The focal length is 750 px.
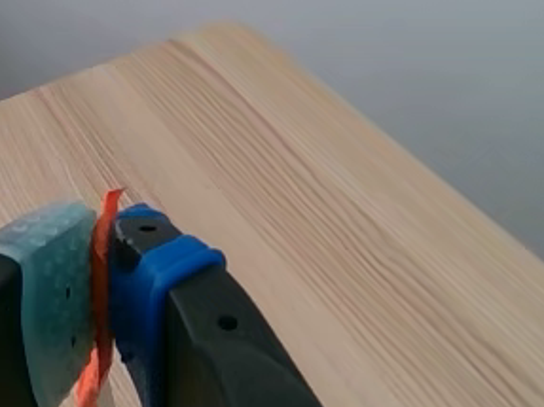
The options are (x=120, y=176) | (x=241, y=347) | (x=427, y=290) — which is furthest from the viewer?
(x=120, y=176)

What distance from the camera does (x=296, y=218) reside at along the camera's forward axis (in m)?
0.58

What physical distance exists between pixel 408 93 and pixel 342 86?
0.09 metres

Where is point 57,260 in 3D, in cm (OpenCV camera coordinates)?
(-3.2, 0.8, 10.6)

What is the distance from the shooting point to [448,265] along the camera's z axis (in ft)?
1.80

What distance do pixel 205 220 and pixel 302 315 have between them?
117 mm

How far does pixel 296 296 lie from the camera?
1.733 ft

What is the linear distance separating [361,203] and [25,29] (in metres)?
0.78

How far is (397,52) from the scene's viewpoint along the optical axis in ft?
3.44

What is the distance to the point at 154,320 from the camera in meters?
0.10

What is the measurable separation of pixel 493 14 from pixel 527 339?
1.950 feet

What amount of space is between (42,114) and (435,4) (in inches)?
21.65

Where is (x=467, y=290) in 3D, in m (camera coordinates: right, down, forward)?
(0.133, 0.060, 0.531)

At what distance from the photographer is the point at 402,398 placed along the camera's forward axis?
0.47 metres

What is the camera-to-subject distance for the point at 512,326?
1.670ft

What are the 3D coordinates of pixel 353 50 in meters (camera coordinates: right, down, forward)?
(0.110, -0.214, 1.061)

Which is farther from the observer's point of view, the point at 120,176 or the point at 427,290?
the point at 120,176

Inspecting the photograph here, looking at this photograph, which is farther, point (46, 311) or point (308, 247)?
point (308, 247)

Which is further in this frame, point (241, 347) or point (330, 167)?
point (330, 167)

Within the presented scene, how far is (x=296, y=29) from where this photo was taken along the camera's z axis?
1057 mm

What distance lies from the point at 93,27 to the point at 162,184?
601mm

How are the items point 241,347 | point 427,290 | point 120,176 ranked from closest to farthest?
1. point 241,347
2. point 427,290
3. point 120,176

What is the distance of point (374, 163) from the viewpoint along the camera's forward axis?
24.80 inches
